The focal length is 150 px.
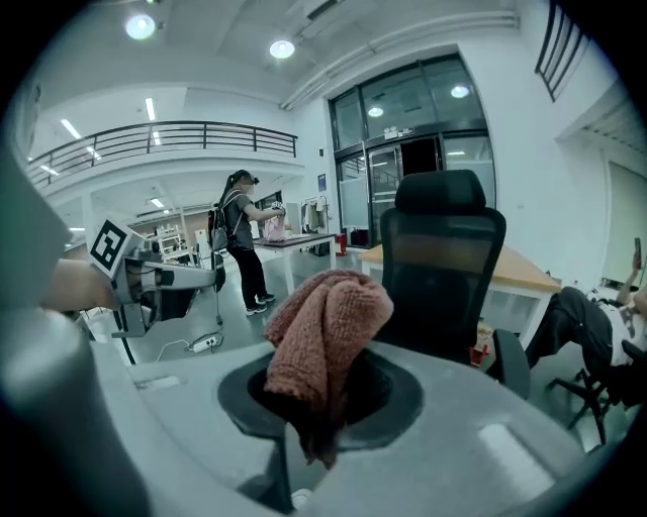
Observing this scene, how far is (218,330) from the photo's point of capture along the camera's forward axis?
51.23 inches

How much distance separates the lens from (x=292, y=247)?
140.9 cm

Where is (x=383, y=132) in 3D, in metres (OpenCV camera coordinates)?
(1.273, -2.806, 2.636)

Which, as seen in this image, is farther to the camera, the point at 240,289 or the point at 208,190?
the point at 208,190

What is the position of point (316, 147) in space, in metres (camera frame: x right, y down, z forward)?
(-0.213, -2.985, 3.481)

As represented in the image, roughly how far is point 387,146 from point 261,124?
127.24 inches

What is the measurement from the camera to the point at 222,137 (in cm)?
256.0

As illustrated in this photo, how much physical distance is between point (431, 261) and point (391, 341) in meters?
0.375

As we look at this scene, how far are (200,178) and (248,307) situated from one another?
3.375 meters

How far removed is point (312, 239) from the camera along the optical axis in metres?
1.577

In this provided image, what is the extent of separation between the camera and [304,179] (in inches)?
160.41

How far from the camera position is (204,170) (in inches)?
93.86

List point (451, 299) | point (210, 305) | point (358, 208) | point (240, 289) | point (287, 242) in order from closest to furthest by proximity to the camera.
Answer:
point (451, 299) < point (287, 242) < point (210, 305) < point (240, 289) < point (358, 208)

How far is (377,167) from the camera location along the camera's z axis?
2967 millimetres

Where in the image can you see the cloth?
(326, 328)

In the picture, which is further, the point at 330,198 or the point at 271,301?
the point at 330,198

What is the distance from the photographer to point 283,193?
194.85 inches

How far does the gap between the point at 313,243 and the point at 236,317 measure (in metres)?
1.203
